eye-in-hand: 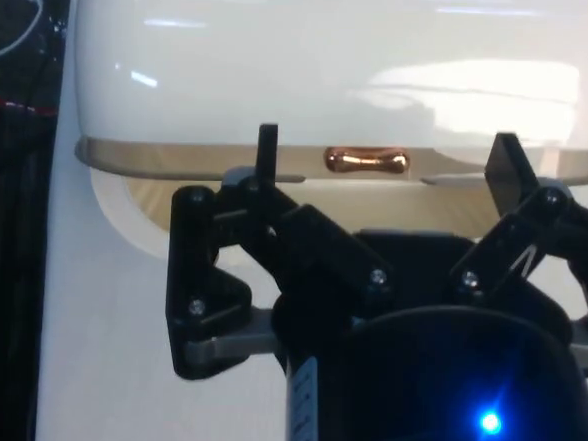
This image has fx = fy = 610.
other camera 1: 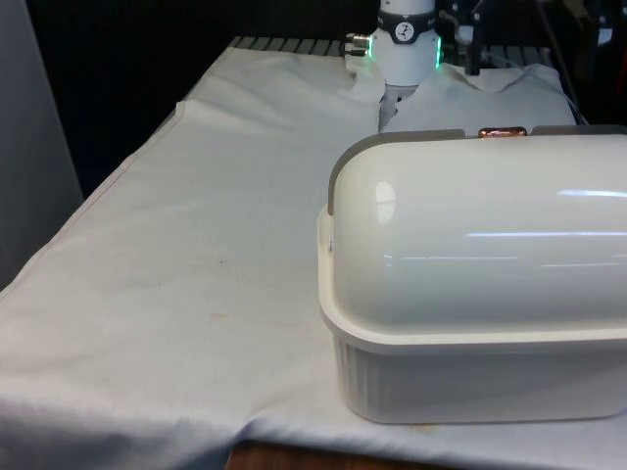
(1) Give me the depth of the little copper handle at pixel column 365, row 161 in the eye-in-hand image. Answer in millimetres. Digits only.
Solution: 314
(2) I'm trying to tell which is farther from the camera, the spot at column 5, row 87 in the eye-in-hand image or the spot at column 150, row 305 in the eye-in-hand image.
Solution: spot at column 5, row 87 in the eye-in-hand image
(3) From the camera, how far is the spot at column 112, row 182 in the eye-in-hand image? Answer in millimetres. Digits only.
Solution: 441
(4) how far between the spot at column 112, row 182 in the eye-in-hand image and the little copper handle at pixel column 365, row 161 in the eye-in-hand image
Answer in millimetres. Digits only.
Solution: 211
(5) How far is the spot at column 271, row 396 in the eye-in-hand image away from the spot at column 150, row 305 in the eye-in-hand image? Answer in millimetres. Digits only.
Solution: 168
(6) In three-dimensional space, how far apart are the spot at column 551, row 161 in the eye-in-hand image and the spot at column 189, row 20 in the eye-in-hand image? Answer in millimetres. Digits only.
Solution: 202
